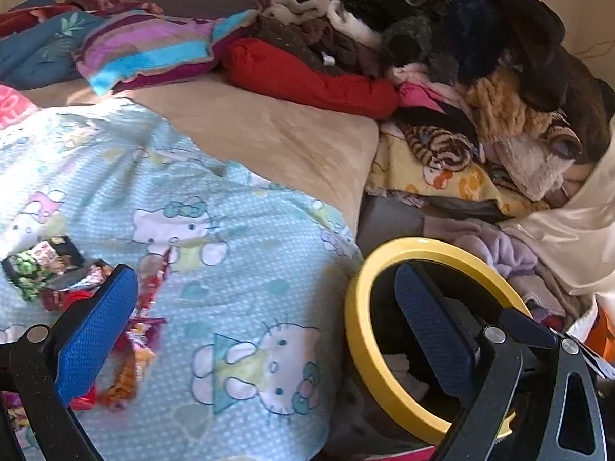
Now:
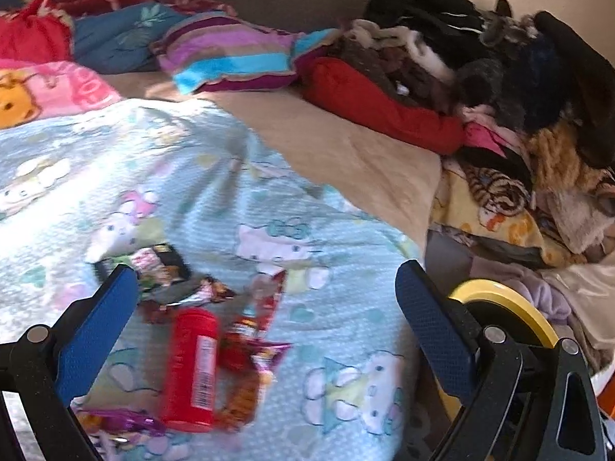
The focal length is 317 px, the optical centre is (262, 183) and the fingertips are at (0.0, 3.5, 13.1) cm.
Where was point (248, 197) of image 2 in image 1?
[147, 183]
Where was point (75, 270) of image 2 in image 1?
out of view
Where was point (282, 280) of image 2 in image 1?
[168, 258]
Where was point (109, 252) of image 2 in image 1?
[15, 249]
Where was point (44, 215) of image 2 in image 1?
out of view
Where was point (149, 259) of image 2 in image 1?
[47, 252]
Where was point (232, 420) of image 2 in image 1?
[115, 398]
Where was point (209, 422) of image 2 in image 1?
[91, 399]
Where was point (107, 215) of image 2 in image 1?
[15, 217]
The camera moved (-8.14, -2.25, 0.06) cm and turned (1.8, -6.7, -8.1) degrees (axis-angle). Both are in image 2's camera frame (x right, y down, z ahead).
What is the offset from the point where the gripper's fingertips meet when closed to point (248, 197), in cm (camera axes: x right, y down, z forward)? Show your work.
Same point in image 1: (147, 183)
Lens distortion: too large to triangulate
Depth by eye ≈ 39.3 cm
Right of the camera ≈ -1.9 cm
Down from the camera ≈ 1.8 cm
From the fingertips = (right, down, depth) − fingertips = (-1.9, 1.8, 39.3) − (0.0, 3.5, 13.1) = (-1.9, -1.7, 26.2) cm
Would closing now pinch that exact spot? no
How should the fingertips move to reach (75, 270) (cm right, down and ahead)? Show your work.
Same point in image 1: out of view, so can't triangulate
Depth by eye ≈ 22.2 cm
Right of the camera ≈ -15.5 cm
Down from the camera ≈ 7.3 cm
From the fingertips = (right, down, depth) − fingertips = (-15.5, 7.3, 22.2) − (0.0, 3.5, 13.1) = (-15.5, 3.8, 9.1) cm
Would closing now pinch that exact spot? no
